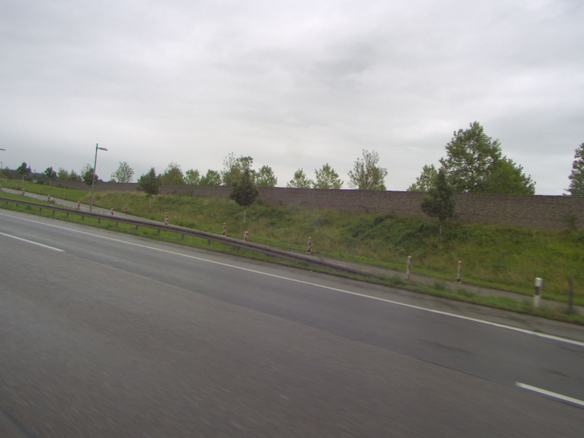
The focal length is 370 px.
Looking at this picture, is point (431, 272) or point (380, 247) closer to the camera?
point (431, 272)

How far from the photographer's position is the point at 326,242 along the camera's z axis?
28.2 meters

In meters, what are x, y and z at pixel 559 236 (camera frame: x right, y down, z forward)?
(16.23, 1.01, 21.24)

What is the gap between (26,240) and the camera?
11.9 metres

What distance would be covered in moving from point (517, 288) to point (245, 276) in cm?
1377

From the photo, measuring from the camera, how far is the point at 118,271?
8279 mm

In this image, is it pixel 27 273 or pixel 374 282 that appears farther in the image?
pixel 374 282

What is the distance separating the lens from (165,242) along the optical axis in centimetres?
1907

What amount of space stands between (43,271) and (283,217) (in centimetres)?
2945

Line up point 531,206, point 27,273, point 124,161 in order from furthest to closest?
point 124,161, point 531,206, point 27,273

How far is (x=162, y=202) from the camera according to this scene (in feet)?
175

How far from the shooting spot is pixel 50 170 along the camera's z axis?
80.5 meters

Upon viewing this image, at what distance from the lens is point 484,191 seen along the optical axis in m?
30.3

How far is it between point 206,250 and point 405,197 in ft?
61.4

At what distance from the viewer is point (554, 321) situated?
915cm

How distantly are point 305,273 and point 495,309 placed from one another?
6.60m

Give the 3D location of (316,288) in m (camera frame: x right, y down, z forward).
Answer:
(0.65, 1.79, 9.77)

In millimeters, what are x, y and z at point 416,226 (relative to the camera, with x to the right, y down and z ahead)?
(9434, 558, 27095)

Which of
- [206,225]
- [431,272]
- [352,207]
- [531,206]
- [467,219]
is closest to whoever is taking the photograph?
[431,272]

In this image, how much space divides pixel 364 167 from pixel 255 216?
40.8 ft

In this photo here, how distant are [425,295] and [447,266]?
11.8m

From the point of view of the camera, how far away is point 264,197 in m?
42.1

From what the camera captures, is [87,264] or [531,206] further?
[531,206]
